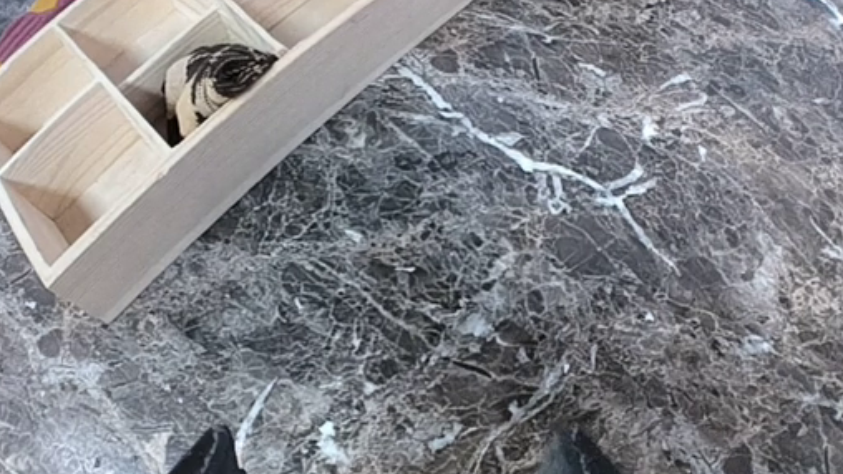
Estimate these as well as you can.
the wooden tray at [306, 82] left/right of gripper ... Left
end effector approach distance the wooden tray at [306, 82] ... 202 mm
